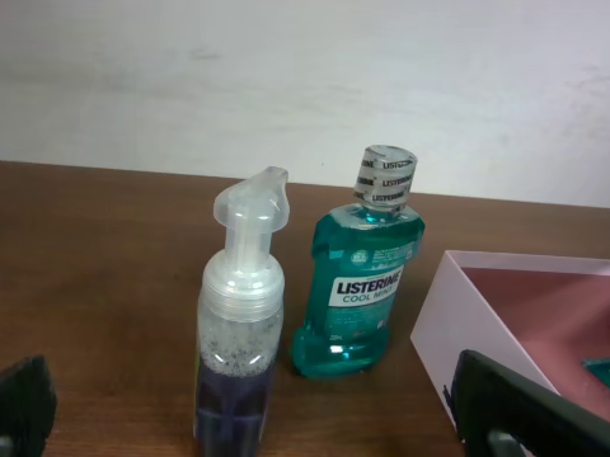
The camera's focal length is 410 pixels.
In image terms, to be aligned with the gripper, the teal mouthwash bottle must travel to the left.
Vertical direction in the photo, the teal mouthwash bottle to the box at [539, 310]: down.
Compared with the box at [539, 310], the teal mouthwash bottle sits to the left in the photo.
